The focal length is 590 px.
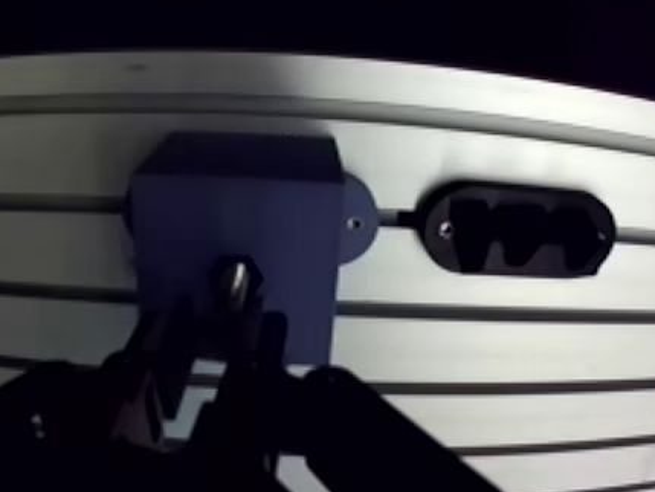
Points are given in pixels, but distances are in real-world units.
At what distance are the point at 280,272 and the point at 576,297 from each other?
0.18 metres

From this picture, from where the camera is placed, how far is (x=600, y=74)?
0.25m

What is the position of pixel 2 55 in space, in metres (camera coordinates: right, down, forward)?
(-0.155, -0.092, 0.238)

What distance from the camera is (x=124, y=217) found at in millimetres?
261

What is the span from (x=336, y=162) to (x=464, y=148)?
0.08 meters

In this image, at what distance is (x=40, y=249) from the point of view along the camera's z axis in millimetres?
278

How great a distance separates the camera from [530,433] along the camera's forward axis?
1.114 feet

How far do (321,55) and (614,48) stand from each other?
0.466ft

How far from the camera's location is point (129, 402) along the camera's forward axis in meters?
0.12

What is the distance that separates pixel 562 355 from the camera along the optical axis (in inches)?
12.45

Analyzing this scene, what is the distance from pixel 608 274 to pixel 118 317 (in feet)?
0.88

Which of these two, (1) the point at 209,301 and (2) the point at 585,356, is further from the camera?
(2) the point at 585,356

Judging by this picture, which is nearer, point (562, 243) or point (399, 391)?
point (562, 243)

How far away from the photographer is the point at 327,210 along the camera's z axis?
20.2 centimetres

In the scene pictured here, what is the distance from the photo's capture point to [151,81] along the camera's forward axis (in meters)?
0.25

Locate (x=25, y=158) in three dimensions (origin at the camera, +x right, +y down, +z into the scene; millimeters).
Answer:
(-148, -44, 258)

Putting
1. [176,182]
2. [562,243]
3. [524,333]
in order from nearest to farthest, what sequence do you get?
[176,182], [562,243], [524,333]

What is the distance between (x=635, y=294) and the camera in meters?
0.30

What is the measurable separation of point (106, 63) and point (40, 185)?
70 millimetres

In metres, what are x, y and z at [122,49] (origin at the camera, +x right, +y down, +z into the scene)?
(-0.092, -0.089, 0.242)

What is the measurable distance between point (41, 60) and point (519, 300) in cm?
26.9

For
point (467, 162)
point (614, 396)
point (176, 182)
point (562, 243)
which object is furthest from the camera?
point (614, 396)

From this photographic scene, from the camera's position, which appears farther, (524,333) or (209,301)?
(524,333)
